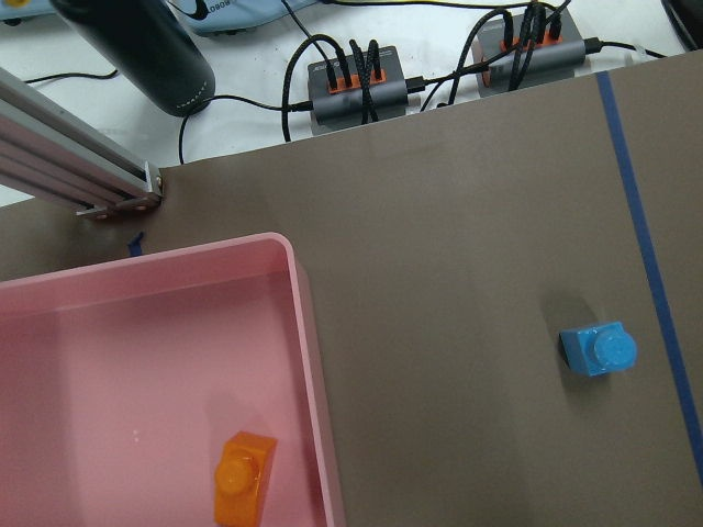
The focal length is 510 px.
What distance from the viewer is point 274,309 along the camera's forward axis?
0.408 metres

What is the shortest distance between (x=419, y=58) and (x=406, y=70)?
18mm

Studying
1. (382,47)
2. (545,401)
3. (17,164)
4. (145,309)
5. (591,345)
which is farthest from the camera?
(382,47)

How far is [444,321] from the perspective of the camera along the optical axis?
397 mm

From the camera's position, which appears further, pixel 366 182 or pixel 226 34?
pixel 226 34

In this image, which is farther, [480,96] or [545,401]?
[480,96]

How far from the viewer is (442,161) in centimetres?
41.3

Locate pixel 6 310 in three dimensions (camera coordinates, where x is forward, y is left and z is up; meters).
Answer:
(0.392, 0.269, -0.037)

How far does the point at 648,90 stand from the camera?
40.5 cm

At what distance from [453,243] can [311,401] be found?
0.583ft

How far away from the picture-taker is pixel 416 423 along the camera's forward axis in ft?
1.277

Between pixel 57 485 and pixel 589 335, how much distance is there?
423 millimetres

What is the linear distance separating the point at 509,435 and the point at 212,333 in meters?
0.244

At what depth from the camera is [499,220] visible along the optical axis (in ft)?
1.323

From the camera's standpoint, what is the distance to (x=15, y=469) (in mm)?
410

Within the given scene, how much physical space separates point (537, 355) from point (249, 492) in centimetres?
23.3

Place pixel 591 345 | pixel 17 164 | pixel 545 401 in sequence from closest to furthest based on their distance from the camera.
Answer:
pixel 17 164
pixel 591 345
pixel 545 401

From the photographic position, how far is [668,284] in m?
0.386

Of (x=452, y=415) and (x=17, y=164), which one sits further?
(x=452, y=415)

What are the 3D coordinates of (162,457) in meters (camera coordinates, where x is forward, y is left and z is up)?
(0.401, 0.151, -0.154)

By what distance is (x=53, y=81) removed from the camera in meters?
0.573

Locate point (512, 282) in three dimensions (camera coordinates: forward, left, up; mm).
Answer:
(397, -125, -16)

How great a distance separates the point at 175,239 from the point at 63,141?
0.137 meters
